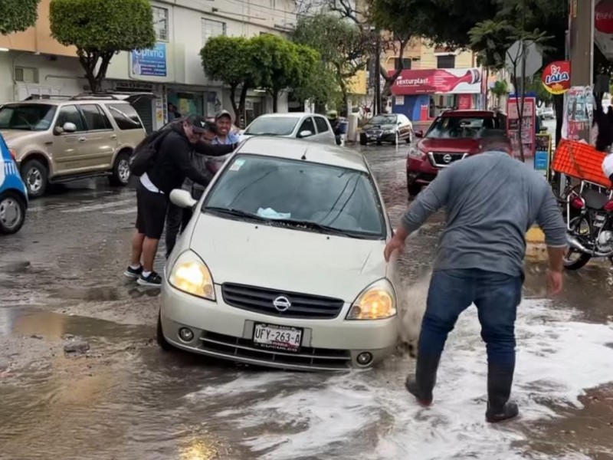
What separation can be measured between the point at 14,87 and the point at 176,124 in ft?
53.8

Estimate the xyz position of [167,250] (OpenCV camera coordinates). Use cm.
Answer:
(-151, 22, 800)

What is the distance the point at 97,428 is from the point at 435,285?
213 centimetres

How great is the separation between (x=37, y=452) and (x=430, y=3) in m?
14.0

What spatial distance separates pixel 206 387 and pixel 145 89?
2474 cm

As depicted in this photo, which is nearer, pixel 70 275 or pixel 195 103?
pixel 70 275

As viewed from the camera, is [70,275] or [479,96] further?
[479,96]

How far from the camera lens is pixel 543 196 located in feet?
14.1

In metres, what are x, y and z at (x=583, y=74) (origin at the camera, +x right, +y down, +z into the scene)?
(4.14, -2.32, 11.05)

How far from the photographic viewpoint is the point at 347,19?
132ft

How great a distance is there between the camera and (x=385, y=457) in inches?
156

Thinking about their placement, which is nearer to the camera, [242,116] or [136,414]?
[136,414]

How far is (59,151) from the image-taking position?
14992 mm

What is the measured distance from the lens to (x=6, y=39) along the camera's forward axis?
2066 centimetres

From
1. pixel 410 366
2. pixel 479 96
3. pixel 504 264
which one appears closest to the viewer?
pixel 504 264

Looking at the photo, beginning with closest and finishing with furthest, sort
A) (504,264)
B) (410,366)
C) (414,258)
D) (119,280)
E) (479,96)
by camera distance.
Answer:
(504,264) < (410,366) < (119,280) < (414,258) < (479,96)

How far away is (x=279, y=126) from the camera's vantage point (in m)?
17.4

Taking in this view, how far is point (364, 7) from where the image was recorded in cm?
3931

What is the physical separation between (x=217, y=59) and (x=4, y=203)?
64.2 feet

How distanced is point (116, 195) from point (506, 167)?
12543mm

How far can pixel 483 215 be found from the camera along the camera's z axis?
4.24 metres

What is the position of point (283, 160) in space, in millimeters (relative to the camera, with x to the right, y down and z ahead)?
(-198, -606, 6461)

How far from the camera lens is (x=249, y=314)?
15.9 ft
